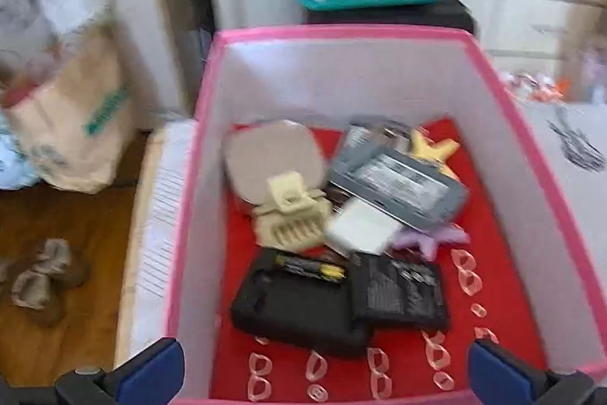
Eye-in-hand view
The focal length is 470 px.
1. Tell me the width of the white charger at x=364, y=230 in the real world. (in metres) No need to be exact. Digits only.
0.04
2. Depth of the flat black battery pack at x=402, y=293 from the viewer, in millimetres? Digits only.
281
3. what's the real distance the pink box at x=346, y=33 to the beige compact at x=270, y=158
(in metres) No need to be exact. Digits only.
0.12
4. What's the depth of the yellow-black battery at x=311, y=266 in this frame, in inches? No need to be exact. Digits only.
12
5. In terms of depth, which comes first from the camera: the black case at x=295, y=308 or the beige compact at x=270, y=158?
black case
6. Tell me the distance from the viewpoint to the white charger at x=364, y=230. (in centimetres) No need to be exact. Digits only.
31
